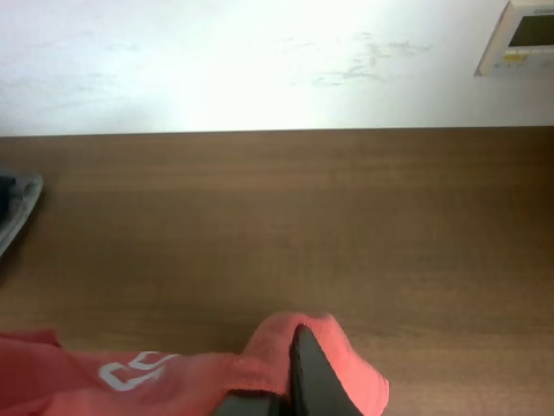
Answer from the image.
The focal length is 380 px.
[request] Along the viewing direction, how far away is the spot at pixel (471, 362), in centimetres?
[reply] 52.0 cm
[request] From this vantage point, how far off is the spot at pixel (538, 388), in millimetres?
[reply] 497 mm
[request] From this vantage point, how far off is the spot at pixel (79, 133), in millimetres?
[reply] 799 mm
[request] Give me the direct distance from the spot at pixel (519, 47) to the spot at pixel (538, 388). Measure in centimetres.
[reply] 52.0 cm
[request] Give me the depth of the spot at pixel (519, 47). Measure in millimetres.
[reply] 600 mm
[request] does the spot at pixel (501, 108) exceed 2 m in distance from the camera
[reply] no
